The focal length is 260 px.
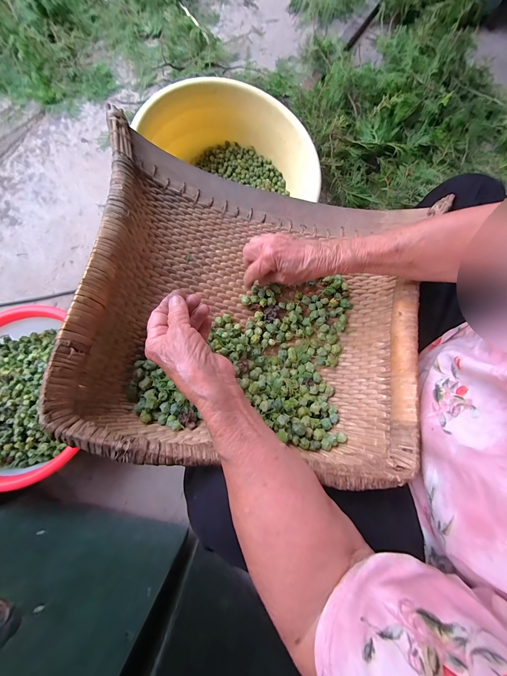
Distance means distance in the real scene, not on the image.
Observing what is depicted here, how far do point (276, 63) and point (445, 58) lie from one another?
555mm

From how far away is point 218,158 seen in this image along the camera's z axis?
0.754m

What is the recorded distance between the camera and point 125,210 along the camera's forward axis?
1.073ft

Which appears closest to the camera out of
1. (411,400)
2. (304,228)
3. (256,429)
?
(256,429)

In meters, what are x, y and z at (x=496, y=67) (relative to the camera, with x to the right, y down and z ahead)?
(0.958, -1.063, 0.941)

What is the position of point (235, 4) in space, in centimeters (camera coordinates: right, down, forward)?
(-6.6, -129.5, 95.4)

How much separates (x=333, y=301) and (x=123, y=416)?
332 mm

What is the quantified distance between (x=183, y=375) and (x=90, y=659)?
353 mm

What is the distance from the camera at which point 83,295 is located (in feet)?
0.900

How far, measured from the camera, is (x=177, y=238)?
40.6 cm

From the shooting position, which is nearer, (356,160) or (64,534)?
(64,534)

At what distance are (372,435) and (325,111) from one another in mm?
978

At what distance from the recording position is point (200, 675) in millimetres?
385

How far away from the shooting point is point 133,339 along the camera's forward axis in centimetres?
35.2

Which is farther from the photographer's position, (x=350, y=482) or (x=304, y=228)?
(x=304, y=228)

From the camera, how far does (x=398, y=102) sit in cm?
77.9

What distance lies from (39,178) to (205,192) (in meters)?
0.746

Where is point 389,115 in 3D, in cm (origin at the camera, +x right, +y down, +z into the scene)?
(44.7, -73.0, 80.5)

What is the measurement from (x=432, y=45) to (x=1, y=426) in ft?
5.208

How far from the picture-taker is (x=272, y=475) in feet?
0.753

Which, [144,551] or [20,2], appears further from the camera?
[20,2]

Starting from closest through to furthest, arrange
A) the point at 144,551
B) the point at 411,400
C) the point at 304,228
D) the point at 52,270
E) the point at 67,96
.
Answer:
the point at 411,400
the point at 304,228
the point at 144,551
the point at 52,270
the point at 67,96

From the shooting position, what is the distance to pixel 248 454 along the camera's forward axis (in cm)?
23.2
